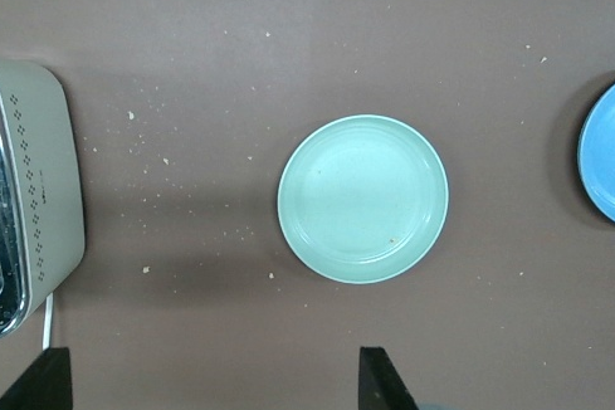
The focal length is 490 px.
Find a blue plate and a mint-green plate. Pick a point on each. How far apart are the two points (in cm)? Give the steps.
Blue plate: at (614, 132), depth: about 57.4 cm
Mint-green plate: at (362, 193), depth: about 57.7 cm
Gap across the image: about 30.8 cm
Depth gap = 57.7 - 57.4 = 0.3 cm
Straight-line distance = sqrt(gap across the image^2 + depth gap^2) = sqrt(30.8^2 + 0.3^2) = 30.8 cm
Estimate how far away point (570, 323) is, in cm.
61.5
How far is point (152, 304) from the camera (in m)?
0.59
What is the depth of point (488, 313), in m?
0.61
